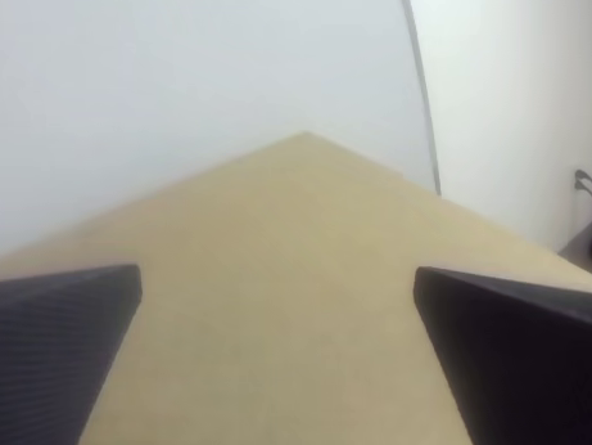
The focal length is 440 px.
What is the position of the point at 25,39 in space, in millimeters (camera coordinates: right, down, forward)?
(-379, -244, 491)

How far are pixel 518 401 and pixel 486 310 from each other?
0.019 meters

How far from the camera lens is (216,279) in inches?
13.83

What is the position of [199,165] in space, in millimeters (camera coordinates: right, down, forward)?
(-150, -88, 672)

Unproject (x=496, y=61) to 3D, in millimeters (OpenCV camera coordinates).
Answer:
(441, -338, 844)

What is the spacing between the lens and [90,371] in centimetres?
8.1

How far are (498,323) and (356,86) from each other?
2.317 feet

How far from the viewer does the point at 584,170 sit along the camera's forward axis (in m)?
1.146

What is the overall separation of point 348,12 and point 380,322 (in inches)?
22.72

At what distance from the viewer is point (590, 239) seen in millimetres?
1290

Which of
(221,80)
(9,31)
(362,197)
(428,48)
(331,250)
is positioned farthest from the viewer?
(428,48)

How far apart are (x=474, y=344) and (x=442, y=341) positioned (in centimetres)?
1.4

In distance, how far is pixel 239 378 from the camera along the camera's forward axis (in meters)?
0.255

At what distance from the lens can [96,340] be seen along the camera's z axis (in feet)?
0.274

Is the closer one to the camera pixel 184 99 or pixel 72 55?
pixel 72 55

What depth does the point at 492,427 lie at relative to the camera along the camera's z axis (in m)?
0.075

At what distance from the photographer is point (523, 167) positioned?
1002 millimetres

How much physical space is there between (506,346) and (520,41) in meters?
1.012

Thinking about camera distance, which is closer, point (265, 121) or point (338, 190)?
point (338, 190)

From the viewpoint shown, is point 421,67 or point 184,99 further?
point 421,67

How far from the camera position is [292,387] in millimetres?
241

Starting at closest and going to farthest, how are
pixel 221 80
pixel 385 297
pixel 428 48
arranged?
pixel 385 297
pixel 221 80
pixel 428 48

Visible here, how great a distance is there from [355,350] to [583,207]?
132.0 cm
